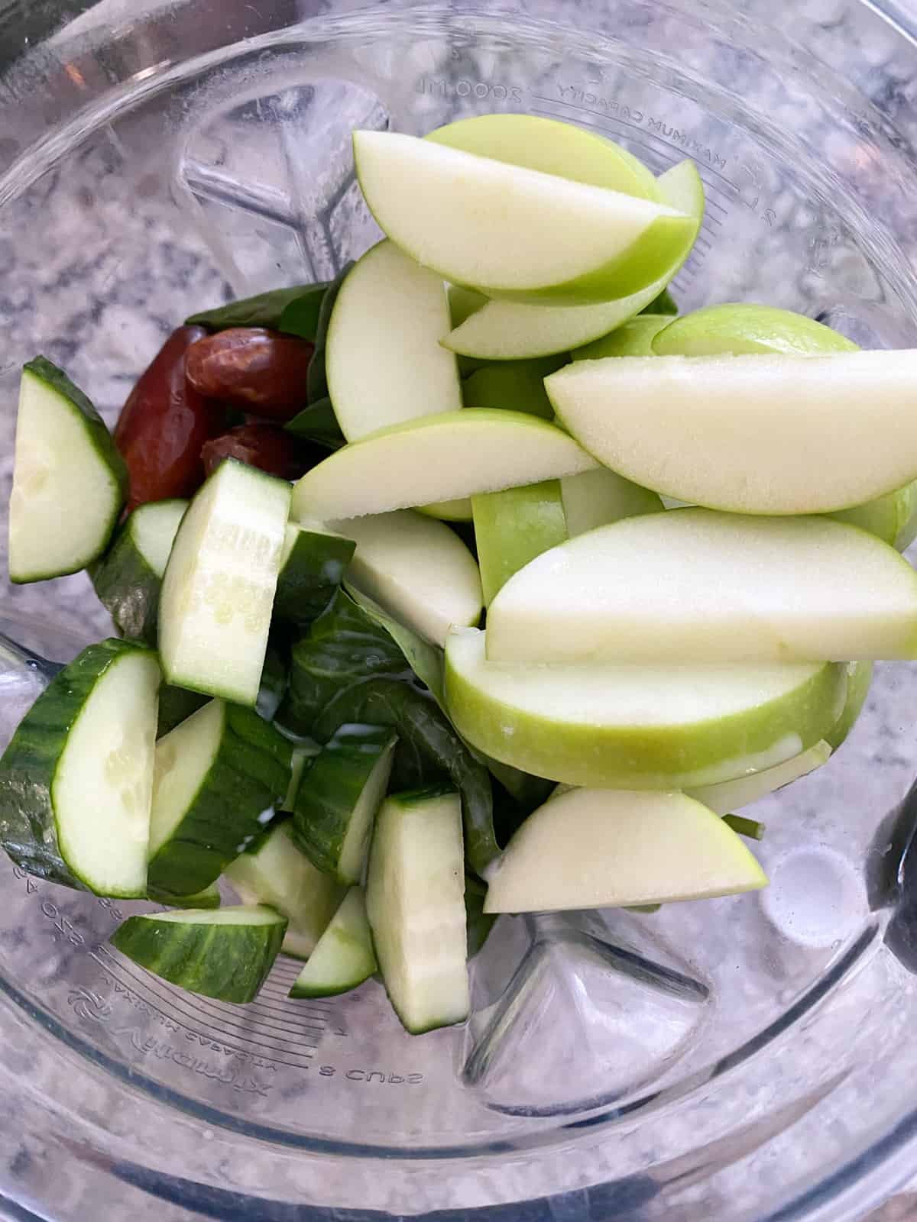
further back: the brown date at (x=166, y=427) or the cucumber chunk at (x=223, y=583): the brown date
gripper opening for the apple wedge with green skin at (x=639, y=716): 0.020 m
direct distance the brown date at (x=166, y=427)–the apple wedge with green skin at (x=639, y=716): 0.119 m
the cucumber chunk at (x=223, y=583) est. width: 0.019 m
longest side of the apple wedge with green skin at (x=639, y=716): 0.065 m
